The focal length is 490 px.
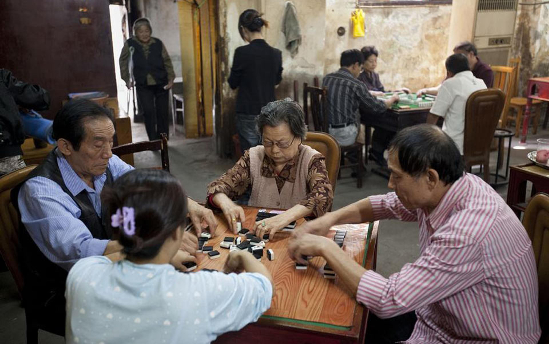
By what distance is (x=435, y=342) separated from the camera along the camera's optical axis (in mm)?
1736

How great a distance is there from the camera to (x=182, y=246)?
6.31 ft

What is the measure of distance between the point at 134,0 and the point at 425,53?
192 inches

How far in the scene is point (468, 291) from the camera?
1.61 m

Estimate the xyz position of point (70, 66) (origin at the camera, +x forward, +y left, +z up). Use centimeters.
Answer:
(535, 221, 114)

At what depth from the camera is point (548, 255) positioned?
1.75 meters

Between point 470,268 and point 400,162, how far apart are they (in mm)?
403

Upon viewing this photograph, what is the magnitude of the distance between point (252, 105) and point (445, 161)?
353cm

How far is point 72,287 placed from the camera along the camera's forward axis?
50.2 inches

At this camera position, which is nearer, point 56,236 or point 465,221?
point 465,221

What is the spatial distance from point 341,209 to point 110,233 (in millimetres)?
1030

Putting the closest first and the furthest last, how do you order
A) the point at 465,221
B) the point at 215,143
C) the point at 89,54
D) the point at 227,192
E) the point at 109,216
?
the point at 109,216 < the point at 465,221 < the point at 227,192 < the point at 89,54 < the point at 215,143

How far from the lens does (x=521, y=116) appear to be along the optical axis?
7176mm

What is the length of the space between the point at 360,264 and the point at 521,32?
7.07m

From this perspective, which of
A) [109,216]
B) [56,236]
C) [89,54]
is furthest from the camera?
[89,54]

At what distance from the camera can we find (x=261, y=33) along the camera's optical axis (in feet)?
15.9

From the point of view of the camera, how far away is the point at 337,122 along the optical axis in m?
5.14

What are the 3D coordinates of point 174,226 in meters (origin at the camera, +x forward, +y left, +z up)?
(1.27, 0.26, -0.14)

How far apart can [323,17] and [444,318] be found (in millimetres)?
4831

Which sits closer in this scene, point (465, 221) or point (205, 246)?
point (465, 221)

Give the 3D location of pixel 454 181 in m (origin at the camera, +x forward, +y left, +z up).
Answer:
(1.68, -0.61, -0.03)

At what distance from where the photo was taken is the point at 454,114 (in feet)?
15.0

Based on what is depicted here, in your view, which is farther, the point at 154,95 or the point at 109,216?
the point at 154,95
